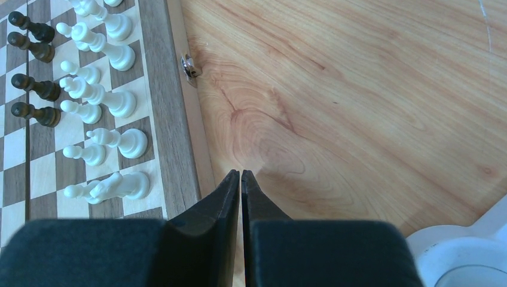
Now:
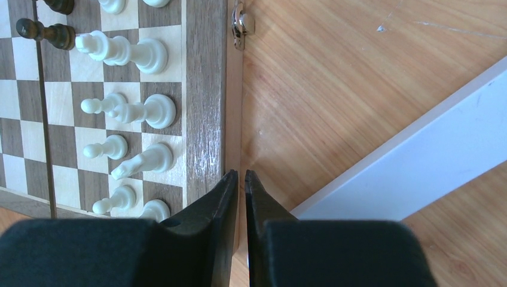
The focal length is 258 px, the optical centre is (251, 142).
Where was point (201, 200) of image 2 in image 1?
on the gripper
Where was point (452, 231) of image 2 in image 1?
out of view
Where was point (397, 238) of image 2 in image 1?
on the gripper
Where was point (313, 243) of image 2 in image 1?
on the gripper
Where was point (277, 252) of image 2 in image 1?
on the gripper
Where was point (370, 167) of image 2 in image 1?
out of view
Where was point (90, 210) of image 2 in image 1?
out of view
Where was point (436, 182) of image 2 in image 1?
out of view
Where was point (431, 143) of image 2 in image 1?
out of view
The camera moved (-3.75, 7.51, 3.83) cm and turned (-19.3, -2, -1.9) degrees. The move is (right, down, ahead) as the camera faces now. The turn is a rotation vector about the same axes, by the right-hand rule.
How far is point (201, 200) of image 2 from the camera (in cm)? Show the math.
Match in image 1: it moves with the camera, so can't triangulate
Estimated depth: about 9.7 cm
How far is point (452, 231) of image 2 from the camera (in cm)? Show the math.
Match in image 1: out of view, so can't triangulate
Estimated depth: about 12.9 cm
